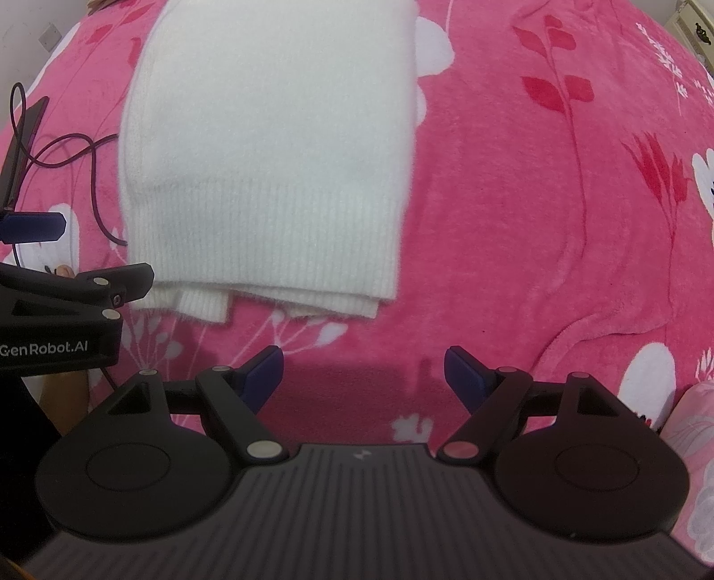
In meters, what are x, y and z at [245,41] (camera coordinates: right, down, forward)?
(-0.090, -0.190, 0.189)

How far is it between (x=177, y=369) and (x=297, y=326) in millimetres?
98

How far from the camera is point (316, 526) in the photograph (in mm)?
42

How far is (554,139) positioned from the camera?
23.4cm

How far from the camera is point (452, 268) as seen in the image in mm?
224

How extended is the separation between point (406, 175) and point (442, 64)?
0.13 metres

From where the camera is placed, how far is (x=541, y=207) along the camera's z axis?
22.9 cm

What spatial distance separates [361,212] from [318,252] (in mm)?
36

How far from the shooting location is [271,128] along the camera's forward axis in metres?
0.19

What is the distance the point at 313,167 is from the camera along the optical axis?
19.7cm

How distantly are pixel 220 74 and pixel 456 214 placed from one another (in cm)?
20.0

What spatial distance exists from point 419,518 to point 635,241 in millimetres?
318

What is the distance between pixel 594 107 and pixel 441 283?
10.22 inches

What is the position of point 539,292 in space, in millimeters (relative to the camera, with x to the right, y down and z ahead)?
(132, 1, 226)

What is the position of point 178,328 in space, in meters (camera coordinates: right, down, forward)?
(-0.134, 0.026, 0.214)

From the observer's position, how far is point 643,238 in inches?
9.11

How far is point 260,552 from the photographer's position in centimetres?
3.6

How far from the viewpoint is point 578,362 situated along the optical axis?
0.23m
